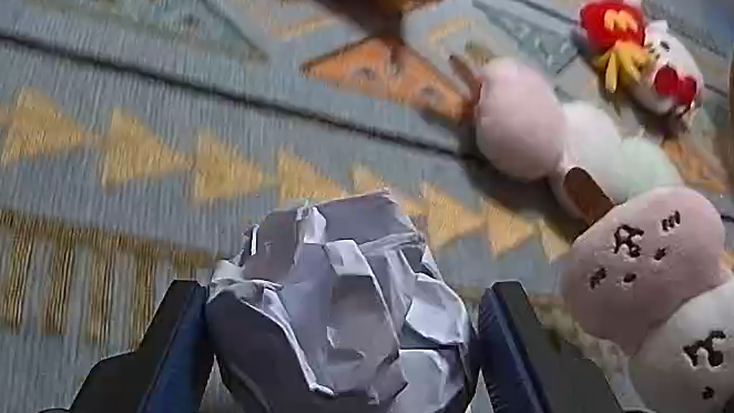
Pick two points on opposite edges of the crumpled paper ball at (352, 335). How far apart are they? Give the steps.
Actual size ~ 4.4 cm
Opposite edges: (239, 409), (443, 277)
Size in pixels = sqrt((443 - 239)**2 + (409 - 277)**2) = 243 px
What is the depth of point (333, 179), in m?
0.213
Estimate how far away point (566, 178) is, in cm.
24.7
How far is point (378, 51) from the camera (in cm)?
26.9
